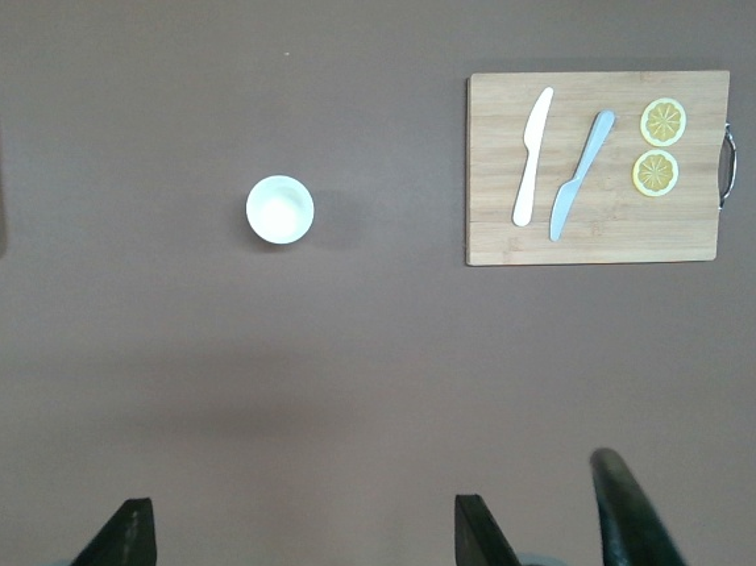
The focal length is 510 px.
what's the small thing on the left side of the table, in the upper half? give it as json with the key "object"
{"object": "small white cup or bowl"}
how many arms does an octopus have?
an octopus has eight arms.
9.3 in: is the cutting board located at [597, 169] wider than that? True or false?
True.
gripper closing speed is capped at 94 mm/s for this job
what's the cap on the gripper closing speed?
the gripper closing speed is capped at 94 mm/s.
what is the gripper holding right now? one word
nothing
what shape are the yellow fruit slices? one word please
round
